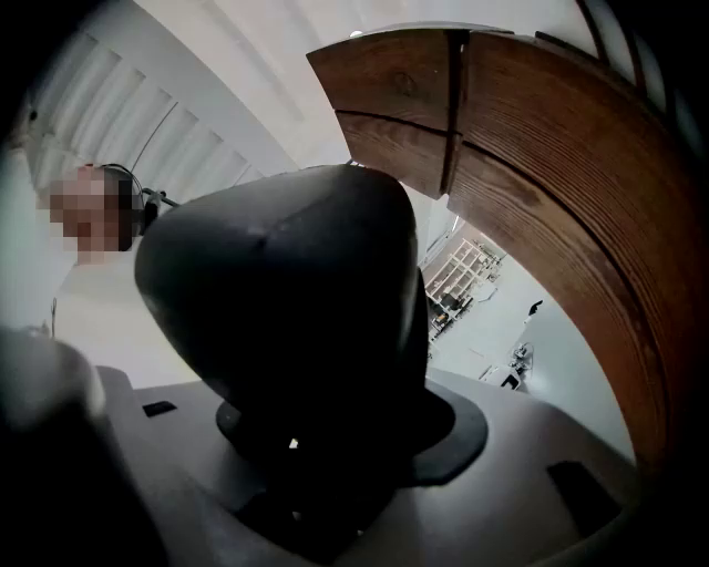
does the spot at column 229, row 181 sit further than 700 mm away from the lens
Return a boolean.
true
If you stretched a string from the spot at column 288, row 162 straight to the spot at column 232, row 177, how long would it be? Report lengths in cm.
48.4
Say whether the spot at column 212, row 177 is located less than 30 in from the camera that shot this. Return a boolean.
false
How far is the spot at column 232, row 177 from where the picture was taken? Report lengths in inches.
41.0
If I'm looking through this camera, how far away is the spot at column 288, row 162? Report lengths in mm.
1097
